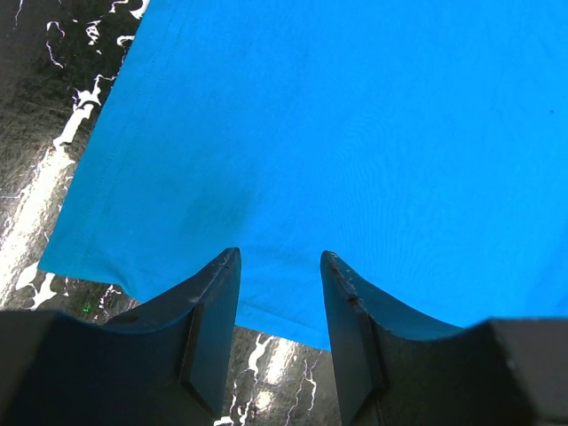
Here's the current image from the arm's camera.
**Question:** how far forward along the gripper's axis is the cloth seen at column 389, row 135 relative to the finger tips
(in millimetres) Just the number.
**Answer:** 140

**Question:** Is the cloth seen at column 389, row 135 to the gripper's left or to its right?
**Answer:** right

